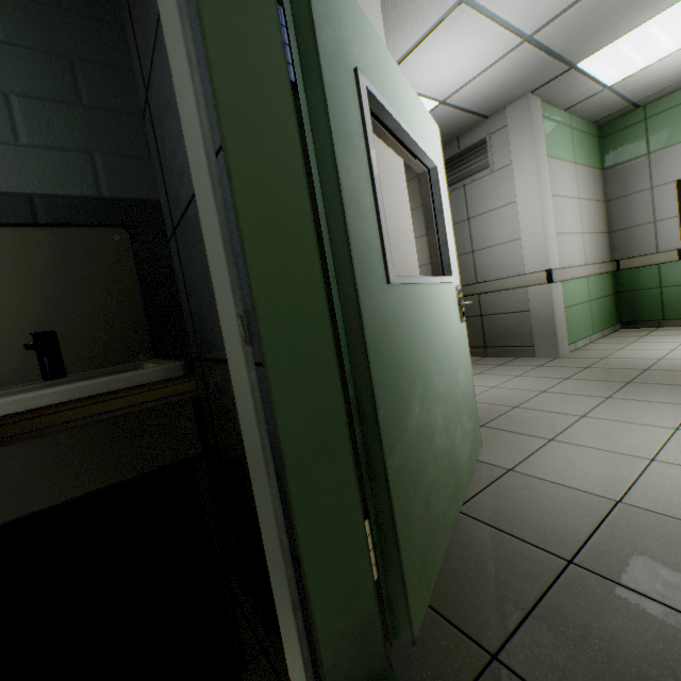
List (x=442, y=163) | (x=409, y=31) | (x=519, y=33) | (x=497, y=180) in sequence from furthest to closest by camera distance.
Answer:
(x=497, y=180), (x=519, y=33), (x=409, y=31), (x=442, y=163)

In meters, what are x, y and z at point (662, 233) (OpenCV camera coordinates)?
(4.82, -1.60, 5.10)

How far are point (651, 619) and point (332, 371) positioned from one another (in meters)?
1.20

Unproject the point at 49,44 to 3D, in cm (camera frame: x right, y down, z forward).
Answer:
(-102, -104, 119)

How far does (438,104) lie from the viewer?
4.09 m

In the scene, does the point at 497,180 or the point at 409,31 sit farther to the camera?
the point at 497,180

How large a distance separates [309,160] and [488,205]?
4.70 metres

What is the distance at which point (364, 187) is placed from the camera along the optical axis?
40.9 inches

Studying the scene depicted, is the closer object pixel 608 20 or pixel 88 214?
pixel 88 214

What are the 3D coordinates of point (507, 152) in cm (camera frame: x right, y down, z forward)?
(220, -248, 449)

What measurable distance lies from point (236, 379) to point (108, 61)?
4.48 feet

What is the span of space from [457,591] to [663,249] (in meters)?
6.34

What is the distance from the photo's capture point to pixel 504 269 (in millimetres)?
4793

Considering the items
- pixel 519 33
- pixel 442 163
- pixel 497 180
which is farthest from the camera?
pixel 497 180

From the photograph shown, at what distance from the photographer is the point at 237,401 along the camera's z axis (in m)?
0.93

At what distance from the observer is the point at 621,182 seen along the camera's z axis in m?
5.37

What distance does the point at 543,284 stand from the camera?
440cm

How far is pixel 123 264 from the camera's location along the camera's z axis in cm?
128

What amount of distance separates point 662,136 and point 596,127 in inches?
34.7

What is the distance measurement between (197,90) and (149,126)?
71 cm

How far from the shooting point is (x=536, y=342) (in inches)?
181

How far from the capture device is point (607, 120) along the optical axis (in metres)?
5.29

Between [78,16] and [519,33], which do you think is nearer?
[78,16]
